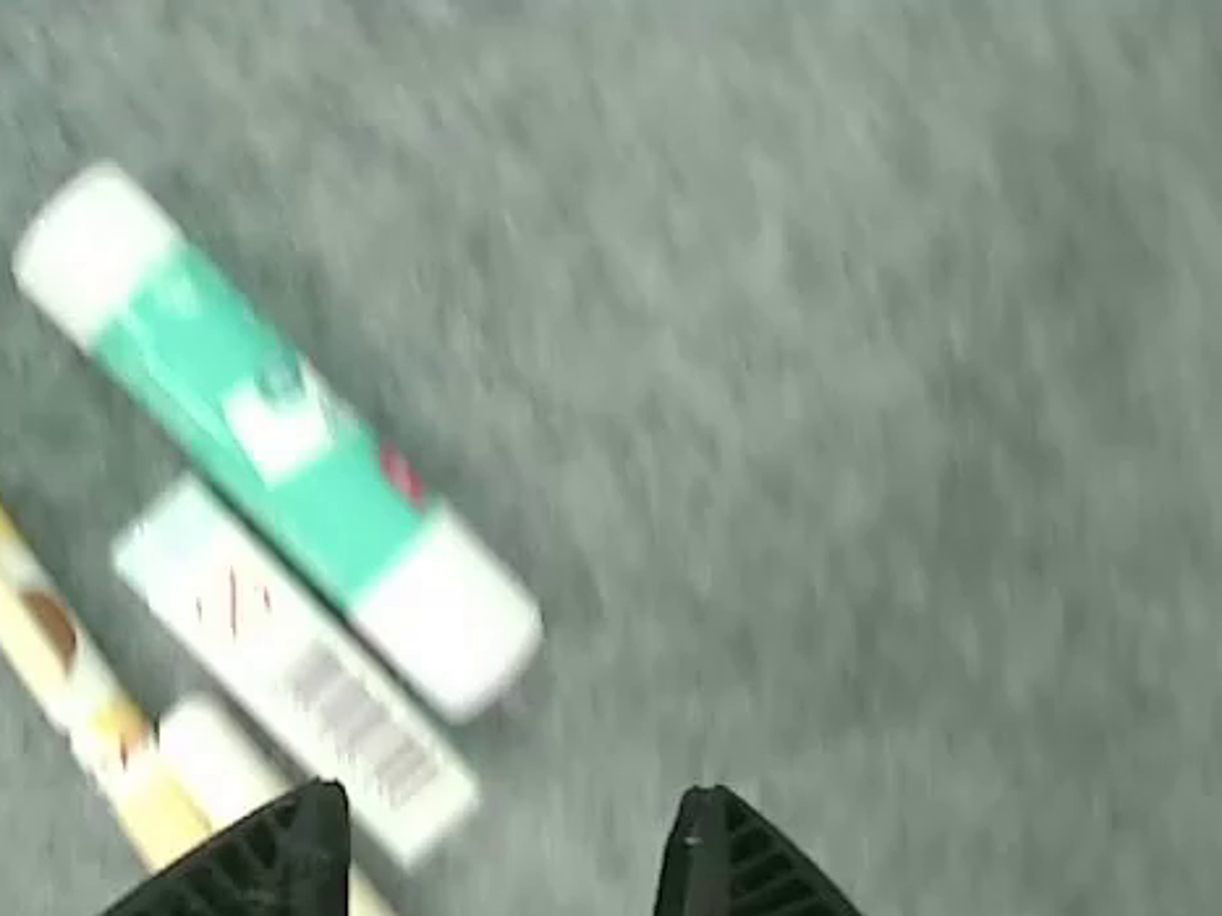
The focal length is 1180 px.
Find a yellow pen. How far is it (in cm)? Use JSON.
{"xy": [6, 561], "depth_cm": 16.7}
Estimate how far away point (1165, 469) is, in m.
0.188
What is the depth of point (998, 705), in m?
0.194
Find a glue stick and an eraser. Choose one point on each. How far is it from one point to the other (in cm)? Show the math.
Glue stick: at (270, 433), depth ≈ 15.9 cm
Eraser: at (286, 668), depth ≈ 16.6 cm
Gap across the image ≈ 3.2 cm
Depth gap = 16.6 - 15.9 = 0.7 cm
Straight-line distance = √(gap across the image² + depth gap²) = √(3.2² + 0.7²) = 3.3 cm
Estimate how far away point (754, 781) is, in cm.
19.2
